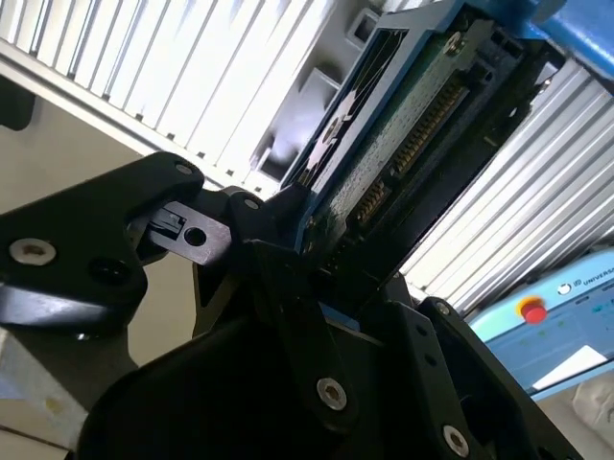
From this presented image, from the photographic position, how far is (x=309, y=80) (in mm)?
388

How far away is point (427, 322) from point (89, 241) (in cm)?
8.4

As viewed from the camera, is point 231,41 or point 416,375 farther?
point 231,41

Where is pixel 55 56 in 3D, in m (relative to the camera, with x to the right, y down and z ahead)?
(-0.272, -0.187, 0.409)

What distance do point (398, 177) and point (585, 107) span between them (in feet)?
1.466

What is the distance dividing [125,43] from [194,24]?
7.9 centimetres

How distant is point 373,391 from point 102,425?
53 millimetres

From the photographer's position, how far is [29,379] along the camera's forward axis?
2.41 inches

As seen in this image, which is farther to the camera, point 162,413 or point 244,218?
point 244,218

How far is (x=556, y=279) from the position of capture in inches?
19.53

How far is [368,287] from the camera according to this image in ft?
0.383

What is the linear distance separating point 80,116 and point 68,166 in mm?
1079

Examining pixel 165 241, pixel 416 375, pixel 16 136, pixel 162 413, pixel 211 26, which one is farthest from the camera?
pixel 16 136

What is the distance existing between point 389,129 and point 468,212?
1.390ft

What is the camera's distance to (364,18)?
35.0cm

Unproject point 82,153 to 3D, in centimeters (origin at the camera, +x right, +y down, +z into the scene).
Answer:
(-78.0, -25.9, 131.8)

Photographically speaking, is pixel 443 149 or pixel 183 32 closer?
pixel 443 149

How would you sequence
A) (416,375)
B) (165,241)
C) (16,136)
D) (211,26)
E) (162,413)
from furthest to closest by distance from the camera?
(16,136)
(211,26)
(165,241)
(416,375)
(162,413)

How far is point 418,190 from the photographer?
4.10 inches

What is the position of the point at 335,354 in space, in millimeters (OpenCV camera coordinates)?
(6, 25, 76)

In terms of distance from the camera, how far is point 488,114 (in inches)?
3.72

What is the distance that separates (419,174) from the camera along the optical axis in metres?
0.103

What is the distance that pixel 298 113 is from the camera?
0.423m
